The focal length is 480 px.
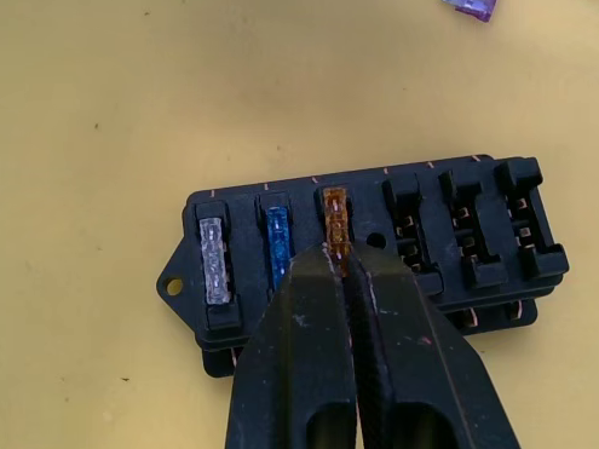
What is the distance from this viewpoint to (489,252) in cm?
12.0

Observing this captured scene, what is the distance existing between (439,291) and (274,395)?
0.063 m

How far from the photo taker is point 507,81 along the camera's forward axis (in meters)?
0.161

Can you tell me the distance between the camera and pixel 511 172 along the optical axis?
0.400 ft

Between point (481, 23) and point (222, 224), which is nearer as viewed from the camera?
point (222, 224)

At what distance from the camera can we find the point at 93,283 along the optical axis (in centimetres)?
13.1

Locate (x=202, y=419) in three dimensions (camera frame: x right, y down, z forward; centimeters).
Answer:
(-2.5, 5.1, 12.5)

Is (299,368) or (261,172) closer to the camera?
(299,368)

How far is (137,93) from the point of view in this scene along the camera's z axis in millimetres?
147

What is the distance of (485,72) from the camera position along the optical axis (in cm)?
16.1

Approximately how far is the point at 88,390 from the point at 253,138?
0.279 ft

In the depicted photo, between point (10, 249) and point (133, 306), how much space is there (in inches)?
1.51

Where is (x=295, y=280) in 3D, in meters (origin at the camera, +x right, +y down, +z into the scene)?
(-0.001, 0.009, 0.079)

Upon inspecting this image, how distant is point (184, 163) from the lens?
0.470 feet

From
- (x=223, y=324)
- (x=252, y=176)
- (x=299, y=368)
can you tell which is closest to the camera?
(x=299, y=368)

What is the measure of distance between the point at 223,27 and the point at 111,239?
79 millimetres

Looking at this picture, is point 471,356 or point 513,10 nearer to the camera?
point 471,356

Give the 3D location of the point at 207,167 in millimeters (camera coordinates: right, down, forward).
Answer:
(-28, -17, 144)

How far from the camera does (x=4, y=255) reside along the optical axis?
0.130 metres

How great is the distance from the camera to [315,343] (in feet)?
0.216

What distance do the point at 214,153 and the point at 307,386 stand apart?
0.323 feet

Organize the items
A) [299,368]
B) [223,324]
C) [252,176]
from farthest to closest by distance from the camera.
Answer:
[252,176]
[223,324]
[299,368]

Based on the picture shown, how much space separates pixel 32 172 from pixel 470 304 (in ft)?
0.419
